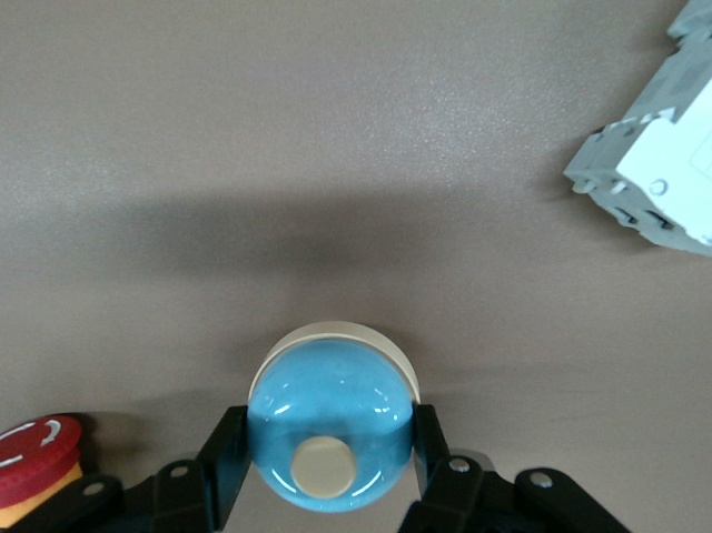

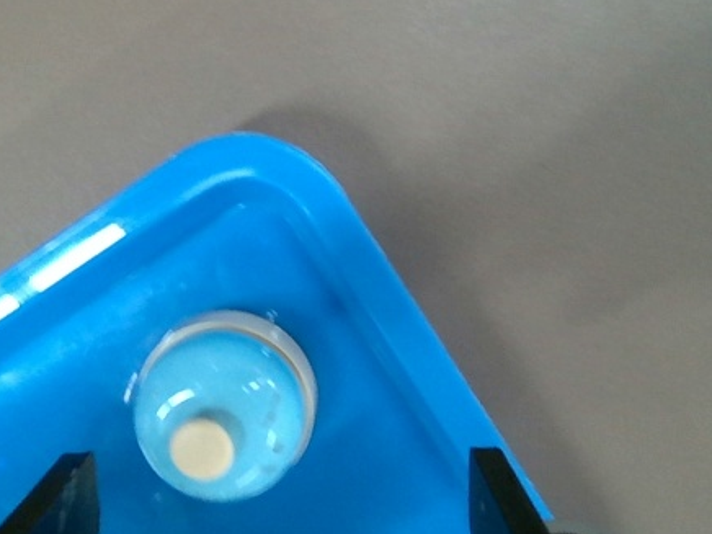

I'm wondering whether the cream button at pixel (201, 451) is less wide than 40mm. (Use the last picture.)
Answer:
yes
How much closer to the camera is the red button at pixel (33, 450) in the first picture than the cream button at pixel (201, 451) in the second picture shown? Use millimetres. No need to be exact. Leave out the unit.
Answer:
43
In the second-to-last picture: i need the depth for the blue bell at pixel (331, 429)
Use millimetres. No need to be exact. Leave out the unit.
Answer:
128
